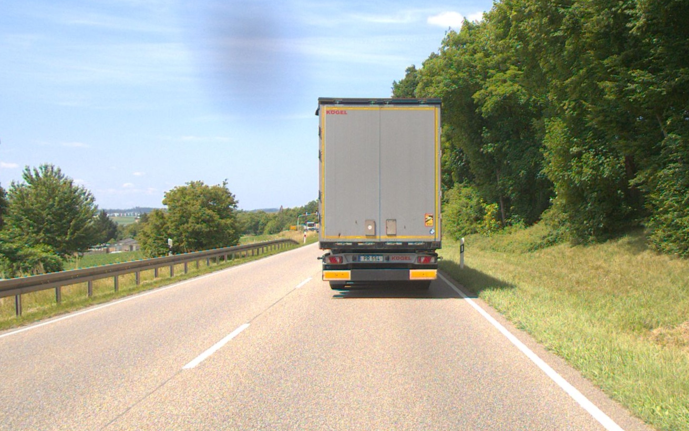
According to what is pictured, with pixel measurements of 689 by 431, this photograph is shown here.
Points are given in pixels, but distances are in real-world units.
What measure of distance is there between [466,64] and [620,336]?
4097cm

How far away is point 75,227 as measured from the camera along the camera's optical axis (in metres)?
61.8

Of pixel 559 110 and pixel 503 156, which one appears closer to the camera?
pixel 559 110

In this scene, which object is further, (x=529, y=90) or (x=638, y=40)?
(x=529, y=90)

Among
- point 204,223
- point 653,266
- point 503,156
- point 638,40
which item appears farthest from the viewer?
point 503,156

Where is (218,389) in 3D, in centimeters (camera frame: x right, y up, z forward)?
(-117, -154, 796)

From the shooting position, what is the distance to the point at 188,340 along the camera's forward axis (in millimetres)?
11558

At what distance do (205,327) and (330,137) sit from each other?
5.29 m

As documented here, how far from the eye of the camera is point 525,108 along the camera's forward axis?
1906 inches

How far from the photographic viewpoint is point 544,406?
7.19 m

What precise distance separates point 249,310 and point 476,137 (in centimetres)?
3955

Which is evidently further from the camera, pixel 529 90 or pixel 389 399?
pixel 529 90

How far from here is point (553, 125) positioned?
35.1 metres

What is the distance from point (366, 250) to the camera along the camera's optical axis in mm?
20410

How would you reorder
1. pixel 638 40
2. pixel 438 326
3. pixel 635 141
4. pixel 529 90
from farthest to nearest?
1. pixel 529 90
2. pixel 635 141
3. pixel 638 40
4. pixel 438 326

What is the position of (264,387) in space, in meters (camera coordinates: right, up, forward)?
(-0.75, -1.56, 8.10)

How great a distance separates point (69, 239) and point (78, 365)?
53.3 m

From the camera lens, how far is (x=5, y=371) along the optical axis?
992 cm

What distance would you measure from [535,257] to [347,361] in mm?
27547

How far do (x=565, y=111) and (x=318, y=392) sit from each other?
97.2 feet

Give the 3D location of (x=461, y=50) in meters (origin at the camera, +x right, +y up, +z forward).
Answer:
(7.27, 9.79, 52.54)

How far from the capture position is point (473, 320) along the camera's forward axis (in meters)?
13.6

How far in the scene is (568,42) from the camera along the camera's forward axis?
104 ft
